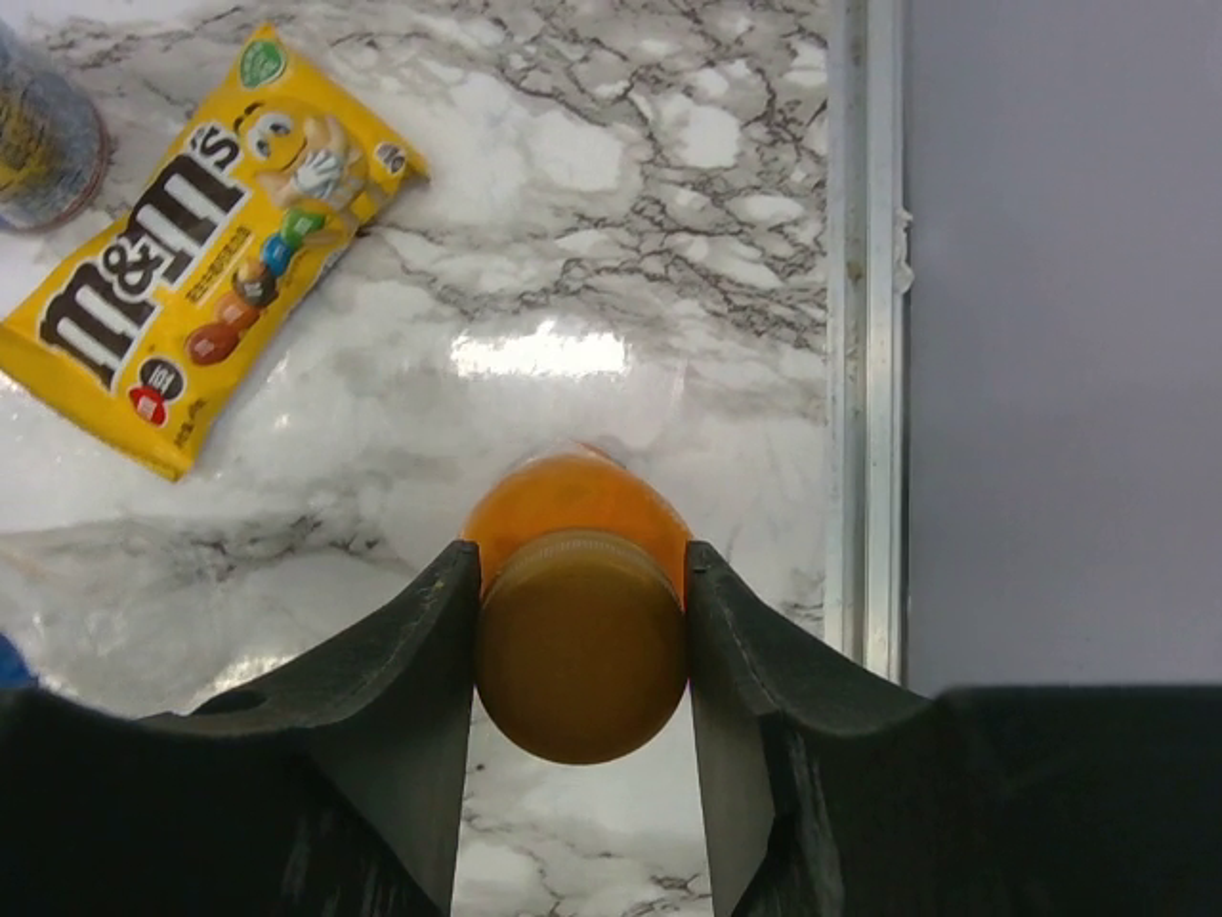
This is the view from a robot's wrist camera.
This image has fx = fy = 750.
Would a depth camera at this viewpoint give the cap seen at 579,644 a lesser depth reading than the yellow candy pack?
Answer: yes
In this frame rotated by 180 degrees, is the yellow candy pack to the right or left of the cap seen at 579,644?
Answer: right
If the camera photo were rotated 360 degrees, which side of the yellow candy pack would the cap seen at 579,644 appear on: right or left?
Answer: right
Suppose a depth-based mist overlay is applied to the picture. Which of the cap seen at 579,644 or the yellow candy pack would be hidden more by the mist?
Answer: the yellow candy pack
